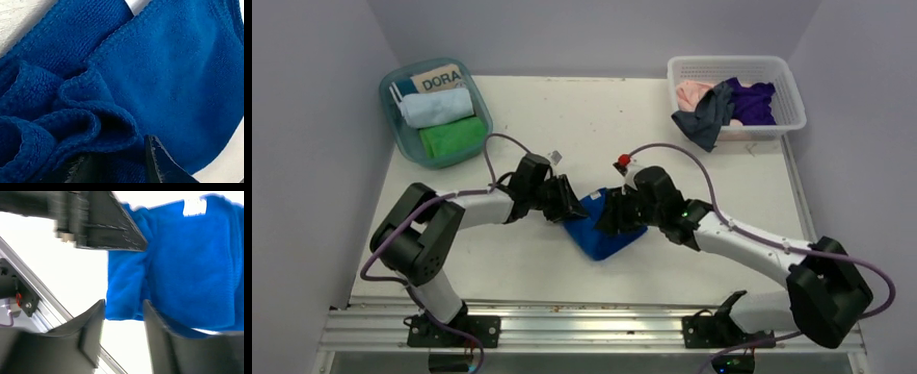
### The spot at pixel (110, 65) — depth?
The spot at pixel (110, 65) sits about 5.9 in away.

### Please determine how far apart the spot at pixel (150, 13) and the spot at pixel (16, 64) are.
Around 2.5 in, point to point.

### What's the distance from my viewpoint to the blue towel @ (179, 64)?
Maybe 7.3 in.

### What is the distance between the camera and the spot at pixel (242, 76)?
Its depth is about 8.6 in.

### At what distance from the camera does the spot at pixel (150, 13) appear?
The spot at pixel (150, 13) sits about 6.0 in away.

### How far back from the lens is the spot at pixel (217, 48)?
I'd estimate 7.9 in.

